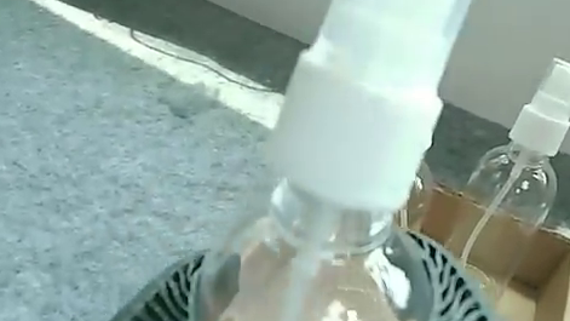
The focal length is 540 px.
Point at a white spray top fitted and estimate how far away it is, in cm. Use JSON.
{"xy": [362, 105], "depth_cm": 7.7}
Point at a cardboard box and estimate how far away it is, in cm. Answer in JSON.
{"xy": [540, 302], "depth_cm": 30.6}
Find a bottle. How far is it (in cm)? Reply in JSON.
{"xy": [510, 190], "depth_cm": 26.1}
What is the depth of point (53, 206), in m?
0.313
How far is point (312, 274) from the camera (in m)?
0.089
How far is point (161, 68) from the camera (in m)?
0.453
